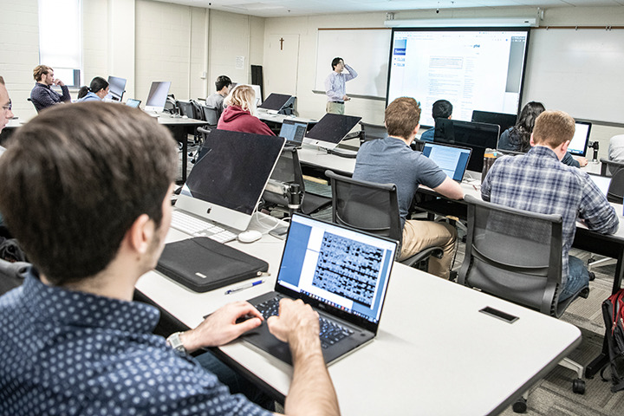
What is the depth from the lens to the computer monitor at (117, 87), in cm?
685.2
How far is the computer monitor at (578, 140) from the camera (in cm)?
454.7
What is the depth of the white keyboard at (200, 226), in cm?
201.6
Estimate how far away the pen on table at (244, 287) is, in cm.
150.5
